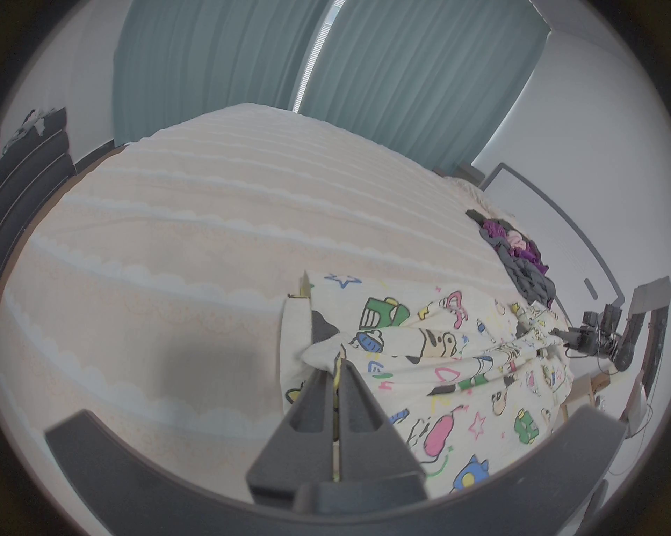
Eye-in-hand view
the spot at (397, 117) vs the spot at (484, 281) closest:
The spot at (484, 281)
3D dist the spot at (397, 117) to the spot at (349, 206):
1504 millimeters
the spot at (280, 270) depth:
142 millimeters
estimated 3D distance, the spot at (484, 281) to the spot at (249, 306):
395 millimeters
